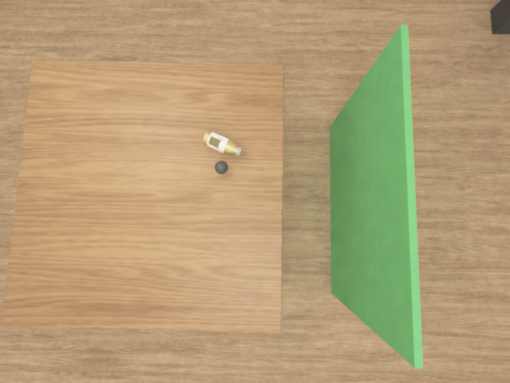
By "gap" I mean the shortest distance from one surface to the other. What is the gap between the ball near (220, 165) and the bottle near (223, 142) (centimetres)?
Approx. 2.4 cm.
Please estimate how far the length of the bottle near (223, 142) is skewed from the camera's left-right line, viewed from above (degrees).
Approx. 25°.
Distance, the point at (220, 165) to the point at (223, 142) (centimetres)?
Approx. 7.4 cm.
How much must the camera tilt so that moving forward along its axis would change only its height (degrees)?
Approx. 7°.
